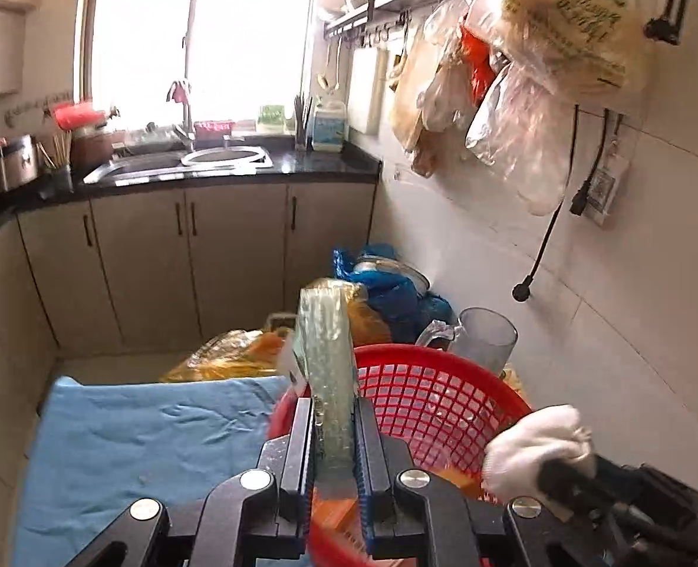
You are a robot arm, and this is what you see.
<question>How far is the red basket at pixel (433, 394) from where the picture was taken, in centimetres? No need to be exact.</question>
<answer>31 centimetres</answer>
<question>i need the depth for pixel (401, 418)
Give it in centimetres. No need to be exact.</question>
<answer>32 centimetres</answer>
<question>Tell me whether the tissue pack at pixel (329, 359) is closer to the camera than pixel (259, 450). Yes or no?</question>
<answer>yes</answer>
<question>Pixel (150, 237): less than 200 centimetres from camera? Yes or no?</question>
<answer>yes</answer>
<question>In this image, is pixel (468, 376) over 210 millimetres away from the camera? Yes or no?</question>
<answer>yes</answer>
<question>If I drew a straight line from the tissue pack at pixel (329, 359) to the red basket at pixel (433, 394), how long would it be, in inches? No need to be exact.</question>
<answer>9 inches</answer>
